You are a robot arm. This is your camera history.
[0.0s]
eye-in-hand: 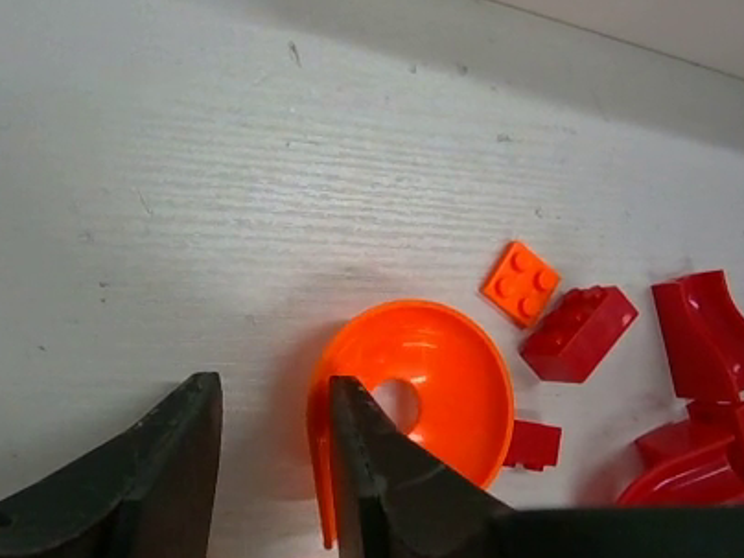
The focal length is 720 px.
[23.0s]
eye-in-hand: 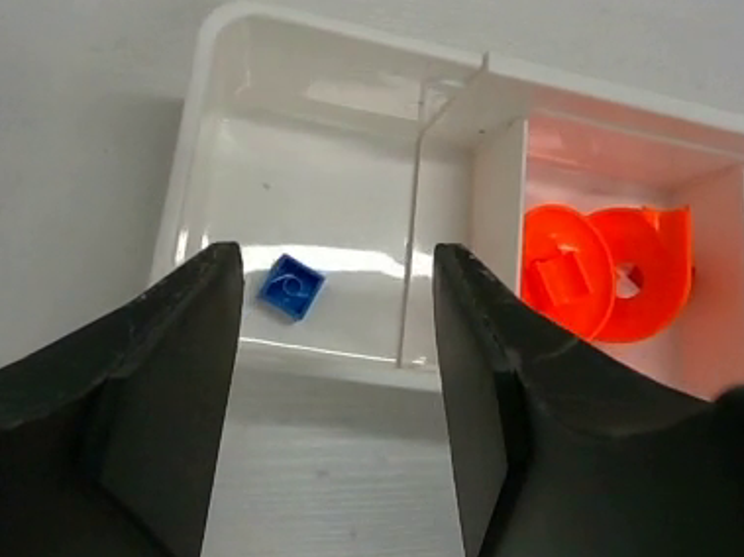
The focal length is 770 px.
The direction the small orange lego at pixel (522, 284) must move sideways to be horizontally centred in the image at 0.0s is left.
